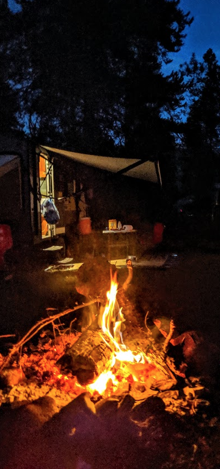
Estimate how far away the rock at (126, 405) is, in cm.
265.0
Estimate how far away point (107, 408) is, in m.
2.627
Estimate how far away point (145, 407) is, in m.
2.600
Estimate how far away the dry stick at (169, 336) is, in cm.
329.9
